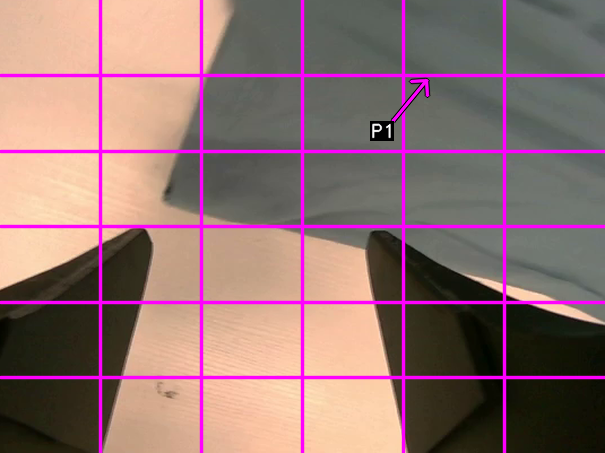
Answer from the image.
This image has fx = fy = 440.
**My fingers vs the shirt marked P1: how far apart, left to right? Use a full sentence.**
Measured sideways from the fingers, the position of the shirt marked P1 is 97 millimetres right.

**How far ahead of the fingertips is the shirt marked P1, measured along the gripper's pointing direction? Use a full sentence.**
Depth-wise, along the approach, the shirt marked P1 lies in front of the fingers by 140 millimetres.

